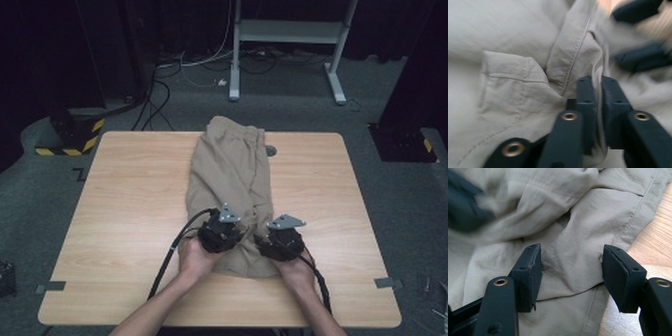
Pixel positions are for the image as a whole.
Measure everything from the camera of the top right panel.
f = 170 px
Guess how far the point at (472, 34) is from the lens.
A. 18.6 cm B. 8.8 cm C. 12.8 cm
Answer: C
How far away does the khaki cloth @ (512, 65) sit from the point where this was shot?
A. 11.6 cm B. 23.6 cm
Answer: A
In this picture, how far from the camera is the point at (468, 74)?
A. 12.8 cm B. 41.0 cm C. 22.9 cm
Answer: A
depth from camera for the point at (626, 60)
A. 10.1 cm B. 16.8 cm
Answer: A
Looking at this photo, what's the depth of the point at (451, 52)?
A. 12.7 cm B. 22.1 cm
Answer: A
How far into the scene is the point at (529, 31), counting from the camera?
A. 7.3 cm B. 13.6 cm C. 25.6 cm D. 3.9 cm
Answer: B
